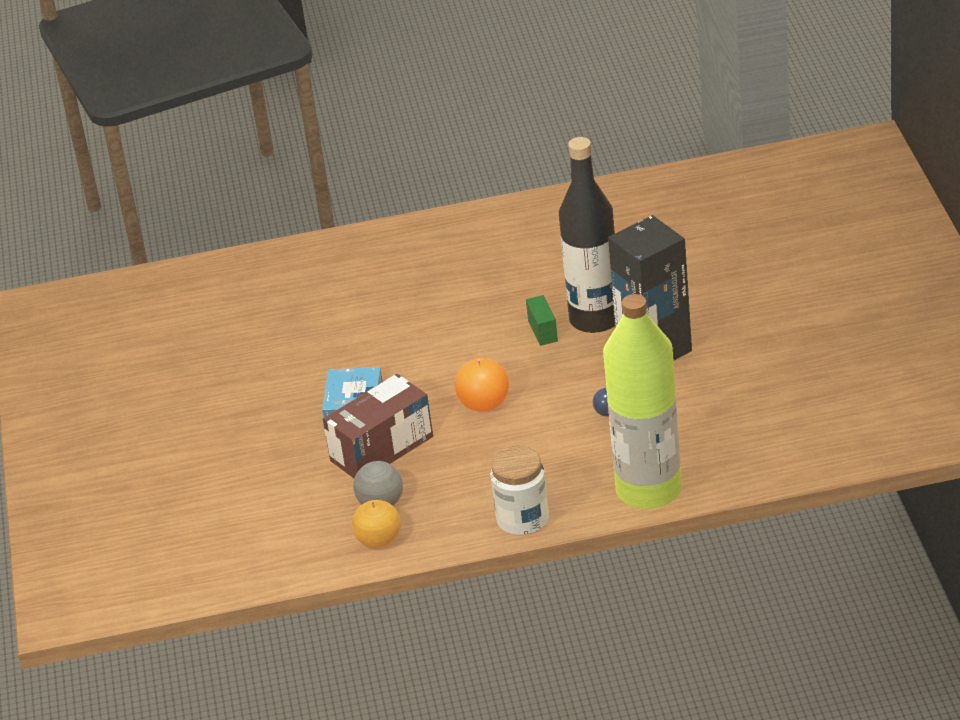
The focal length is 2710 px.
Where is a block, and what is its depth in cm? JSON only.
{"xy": [541, 320], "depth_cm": 382.0}
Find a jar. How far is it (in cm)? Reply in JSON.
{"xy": [519, 490], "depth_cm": 348.2}
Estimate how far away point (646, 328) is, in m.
3.401
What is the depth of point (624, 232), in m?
3.697
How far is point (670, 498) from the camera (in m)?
3.555
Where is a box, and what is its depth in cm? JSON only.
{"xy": [378, 425], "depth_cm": 362.3}
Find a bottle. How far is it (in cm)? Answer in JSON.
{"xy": [642, 409], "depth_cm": 344.7}
